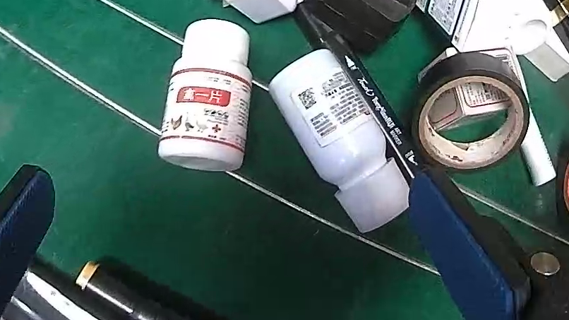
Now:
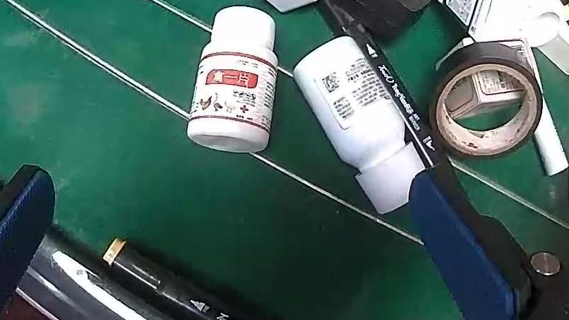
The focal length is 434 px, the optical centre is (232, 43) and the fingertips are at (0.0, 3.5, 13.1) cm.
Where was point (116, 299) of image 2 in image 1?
out of view
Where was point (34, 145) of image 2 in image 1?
[6, 166]
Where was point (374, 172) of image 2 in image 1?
[355, 190]
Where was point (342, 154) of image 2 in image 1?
[321, 172]
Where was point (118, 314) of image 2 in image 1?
out of view
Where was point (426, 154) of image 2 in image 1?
[409, 169]
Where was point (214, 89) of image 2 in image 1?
[185, 108]
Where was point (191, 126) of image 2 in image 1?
[162, 146]
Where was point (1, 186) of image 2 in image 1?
out of view
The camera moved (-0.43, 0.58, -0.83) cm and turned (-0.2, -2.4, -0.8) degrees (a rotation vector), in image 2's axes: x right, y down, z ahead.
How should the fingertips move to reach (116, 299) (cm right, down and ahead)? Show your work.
Same point in image 1: out of view, so can't triangulate
Depth by eye ~ 15.7 cm
Right of the camera ~ -4.9 cm
Down from the camera ~ 10.9 cm
From the fingertips = (right, down, depth) - fingertips = (-4.9, 10.9, 15.7) - (0.0, 3.5, 13.1) = (-4.9, 7.4, 2.6) cm
Would closing now pinch that exact spot? no
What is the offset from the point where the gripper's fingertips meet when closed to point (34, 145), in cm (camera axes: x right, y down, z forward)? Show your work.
Same point in image 1: (6, 166)
Lens distortion: too large to triangulate
Depth by eye ~ 19.6 cm
Right of the camera ~ -9.8 cm
Down from the camera ~ 5.1 cm
From the fingertips = (right, down, depth) - fingertips = (-9.8, 5.1, 19.6) - (0.0, 3.5, 13.1) = (-9.8, 1.6, 6.5) cm
Would closing now pinch that exact spot? no
